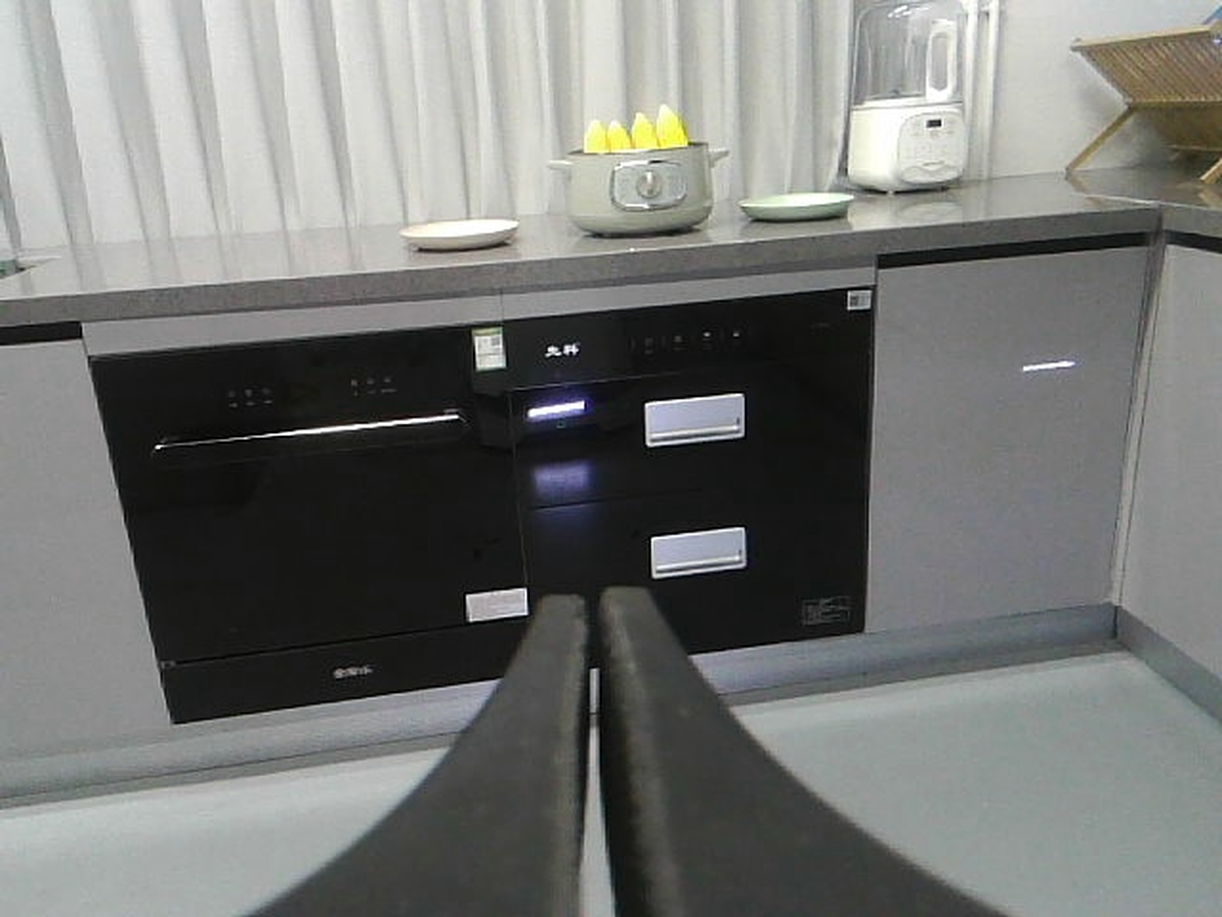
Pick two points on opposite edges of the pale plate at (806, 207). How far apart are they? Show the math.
True span: about 17.2 cm
Opposite edges: (741, 207), (846, 207)
Span in the image = 846 - 741 = 105 px
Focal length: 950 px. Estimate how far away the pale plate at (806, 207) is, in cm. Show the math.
Distance from the camera = focal length * true span / span in the image = 950 * 17.2 / 105 = 155.6 cm
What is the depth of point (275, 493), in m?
1.435
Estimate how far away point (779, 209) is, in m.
1.568
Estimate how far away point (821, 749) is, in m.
1.529
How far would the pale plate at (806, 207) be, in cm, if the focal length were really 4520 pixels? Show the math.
Distance from the camera = focal length * true span / span in the image = 4520 * 17.2 / 105 = 740.4 cm
